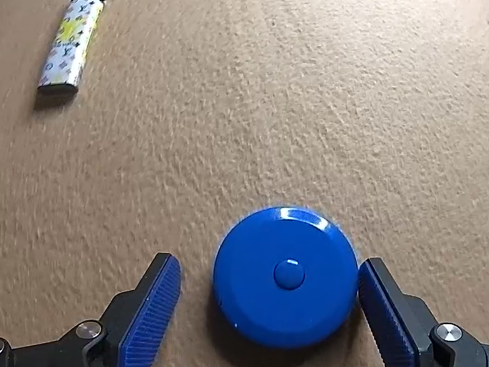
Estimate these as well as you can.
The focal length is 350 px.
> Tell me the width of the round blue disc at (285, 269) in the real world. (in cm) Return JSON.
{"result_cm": 4.8}
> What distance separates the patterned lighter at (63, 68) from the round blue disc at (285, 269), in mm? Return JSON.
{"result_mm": 137}
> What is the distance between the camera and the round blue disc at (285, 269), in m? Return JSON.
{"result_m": 0.111}
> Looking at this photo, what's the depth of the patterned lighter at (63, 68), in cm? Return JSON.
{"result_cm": 14.4}
